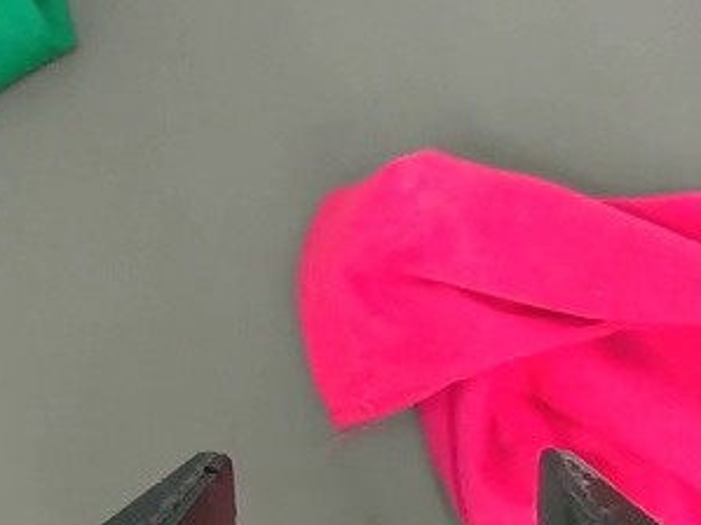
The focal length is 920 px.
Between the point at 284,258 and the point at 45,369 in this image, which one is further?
the point at 45,369

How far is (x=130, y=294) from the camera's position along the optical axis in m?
0.333

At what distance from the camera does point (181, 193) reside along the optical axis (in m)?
0.331

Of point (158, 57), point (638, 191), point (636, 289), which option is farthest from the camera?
point (158, 57)

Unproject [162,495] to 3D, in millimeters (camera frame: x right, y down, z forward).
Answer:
(-25, 31, 120)

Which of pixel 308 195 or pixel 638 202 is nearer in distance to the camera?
pixel 638 202

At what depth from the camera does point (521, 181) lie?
27.2 centimetres

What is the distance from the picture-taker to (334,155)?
314 mm

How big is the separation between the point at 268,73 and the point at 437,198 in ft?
0.282

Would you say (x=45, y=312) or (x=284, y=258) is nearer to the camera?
(x=284, y=258)

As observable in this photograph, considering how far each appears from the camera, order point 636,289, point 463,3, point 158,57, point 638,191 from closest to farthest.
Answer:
point 636,289 < point 638,191 < point 463,3 < point 158,57

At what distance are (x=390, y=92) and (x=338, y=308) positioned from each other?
0.246 feet

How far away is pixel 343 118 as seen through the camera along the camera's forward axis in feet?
1.032

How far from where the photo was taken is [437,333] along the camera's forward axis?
276 millimetres

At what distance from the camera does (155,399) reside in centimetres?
32.5

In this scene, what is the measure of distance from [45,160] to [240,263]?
9.1 centimetres

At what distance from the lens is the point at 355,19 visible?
31.8 cm

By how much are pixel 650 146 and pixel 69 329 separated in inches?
8.37

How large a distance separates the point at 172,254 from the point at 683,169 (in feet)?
0.570

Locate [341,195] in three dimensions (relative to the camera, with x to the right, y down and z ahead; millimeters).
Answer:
(-3, -22, 307)

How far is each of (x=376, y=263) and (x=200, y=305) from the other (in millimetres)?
74

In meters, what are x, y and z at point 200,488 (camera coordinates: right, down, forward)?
(-0.020, 0.031, 0.123)

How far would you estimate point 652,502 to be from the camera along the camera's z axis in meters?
0.253
